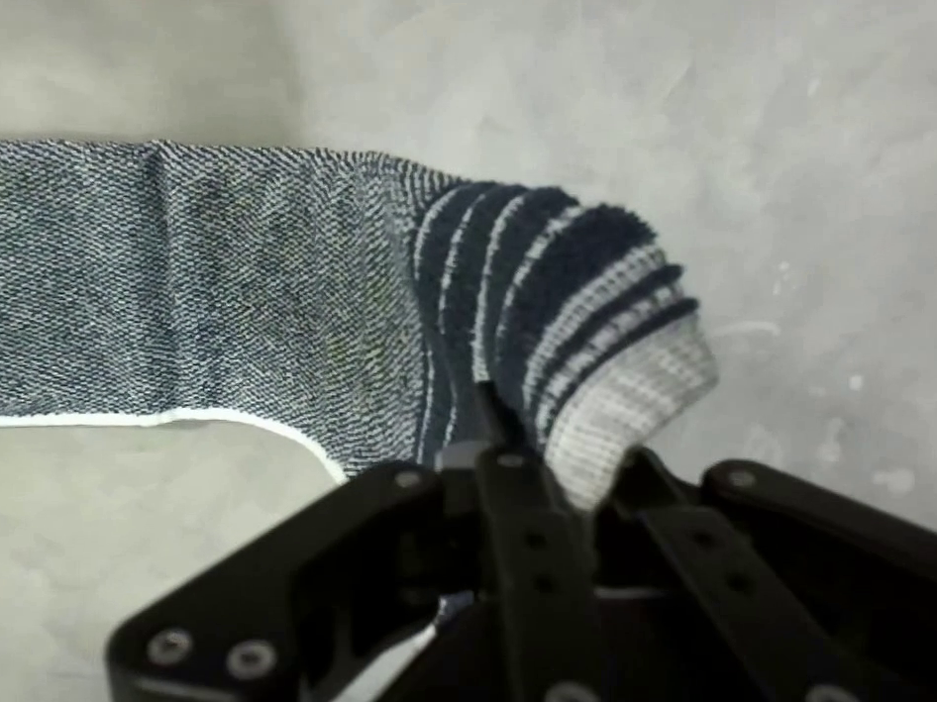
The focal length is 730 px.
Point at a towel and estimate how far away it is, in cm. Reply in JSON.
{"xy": [19, 282], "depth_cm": 37.4}
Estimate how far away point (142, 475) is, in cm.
43.9
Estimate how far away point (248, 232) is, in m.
0.374
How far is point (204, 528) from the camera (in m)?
0.457
